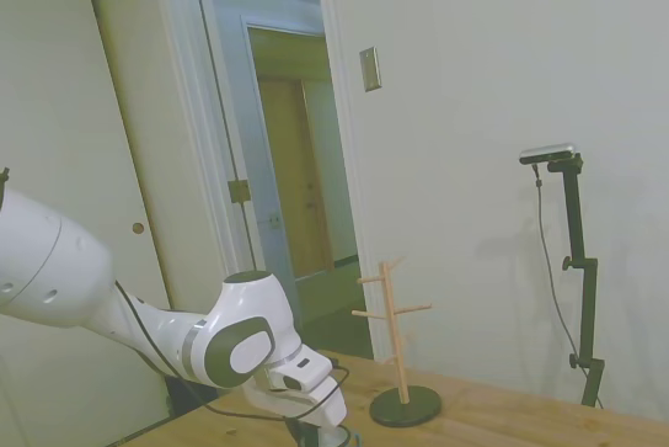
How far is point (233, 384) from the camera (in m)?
0.642
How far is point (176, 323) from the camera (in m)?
0.673
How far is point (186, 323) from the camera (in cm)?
66.5
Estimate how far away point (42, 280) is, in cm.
43.8
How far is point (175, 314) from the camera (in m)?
0.691
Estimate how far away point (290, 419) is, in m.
0.809
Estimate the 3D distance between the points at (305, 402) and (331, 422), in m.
0.054
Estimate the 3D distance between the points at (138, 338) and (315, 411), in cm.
27.2
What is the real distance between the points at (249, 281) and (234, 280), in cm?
2.3
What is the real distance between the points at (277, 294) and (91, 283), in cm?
26.0
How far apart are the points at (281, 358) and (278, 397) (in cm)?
9.7
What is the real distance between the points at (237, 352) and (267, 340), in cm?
5.0
